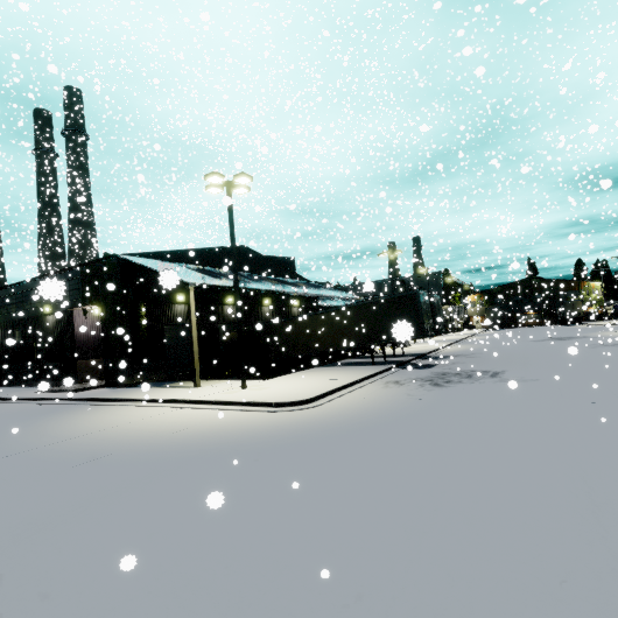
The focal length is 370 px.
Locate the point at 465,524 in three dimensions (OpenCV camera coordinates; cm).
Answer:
(206, 285, 479)

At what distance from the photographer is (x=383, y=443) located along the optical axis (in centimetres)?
840

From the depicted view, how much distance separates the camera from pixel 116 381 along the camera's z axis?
887 inches

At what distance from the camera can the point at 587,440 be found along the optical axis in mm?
7542

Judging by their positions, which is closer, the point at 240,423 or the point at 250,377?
the point at 240,423

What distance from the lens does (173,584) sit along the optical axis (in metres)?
4.06

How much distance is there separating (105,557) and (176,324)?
22.6m

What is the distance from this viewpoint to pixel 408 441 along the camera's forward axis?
8415 millimetres

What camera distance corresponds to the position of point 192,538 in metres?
5.02

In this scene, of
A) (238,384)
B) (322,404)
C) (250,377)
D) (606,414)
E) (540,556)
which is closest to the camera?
(540,556)

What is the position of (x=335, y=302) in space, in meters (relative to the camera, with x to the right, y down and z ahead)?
(3.55, -0.69, 50.25)

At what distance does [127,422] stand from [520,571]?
42.0 feet

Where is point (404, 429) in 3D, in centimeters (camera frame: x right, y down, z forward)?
(243, 311, 940)

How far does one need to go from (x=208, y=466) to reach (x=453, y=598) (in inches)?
222

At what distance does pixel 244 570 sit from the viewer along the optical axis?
13.8 feet

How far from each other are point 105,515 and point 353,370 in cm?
1647

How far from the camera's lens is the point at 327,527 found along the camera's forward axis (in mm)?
4966

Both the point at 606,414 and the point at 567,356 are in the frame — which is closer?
the point at 606,414

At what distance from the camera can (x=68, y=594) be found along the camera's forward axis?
13.3 feet

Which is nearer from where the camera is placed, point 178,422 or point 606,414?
point 606,414

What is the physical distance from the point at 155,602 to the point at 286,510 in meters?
2.18

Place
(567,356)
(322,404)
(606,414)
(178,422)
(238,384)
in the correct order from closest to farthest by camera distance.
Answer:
(606,414)
(178,422)
(322,404)
(238,384)
(567,356)

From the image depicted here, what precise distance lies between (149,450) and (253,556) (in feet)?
19.8
